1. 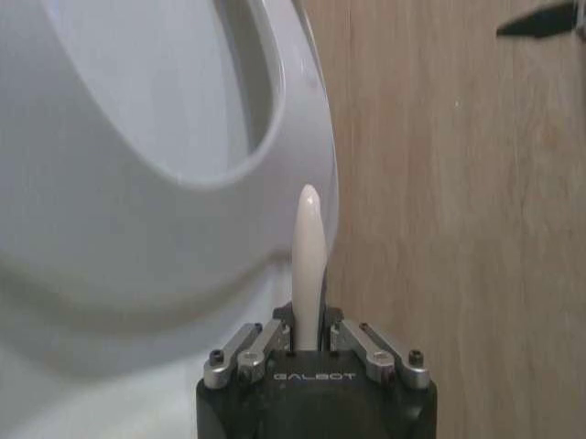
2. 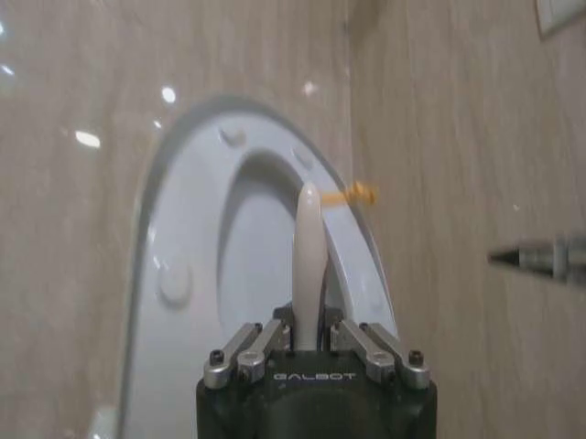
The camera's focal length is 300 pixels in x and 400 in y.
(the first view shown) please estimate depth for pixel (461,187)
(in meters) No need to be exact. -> 0.53
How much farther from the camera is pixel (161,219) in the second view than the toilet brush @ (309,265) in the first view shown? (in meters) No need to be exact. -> 0.16
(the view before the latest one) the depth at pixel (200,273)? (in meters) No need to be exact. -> 0.24
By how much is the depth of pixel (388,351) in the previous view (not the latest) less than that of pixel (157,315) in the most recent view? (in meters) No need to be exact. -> 0.14
